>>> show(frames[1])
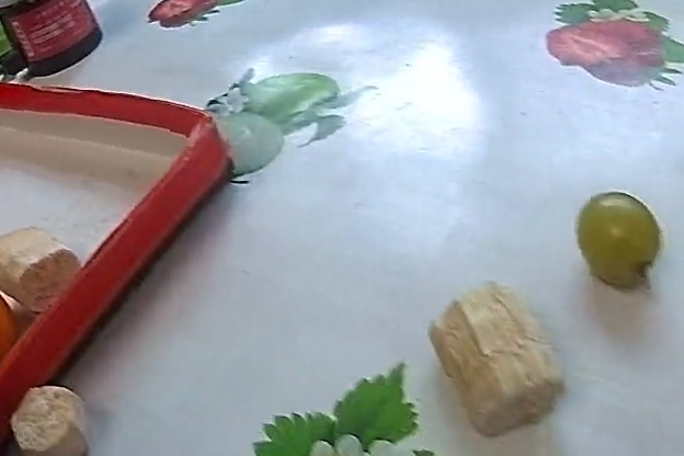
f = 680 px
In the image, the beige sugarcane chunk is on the right.
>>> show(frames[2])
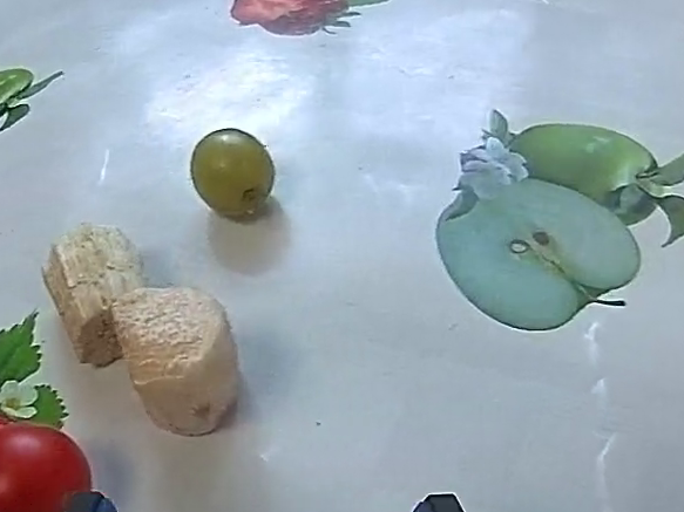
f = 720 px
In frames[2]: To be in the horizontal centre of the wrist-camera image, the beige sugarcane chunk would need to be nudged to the right.
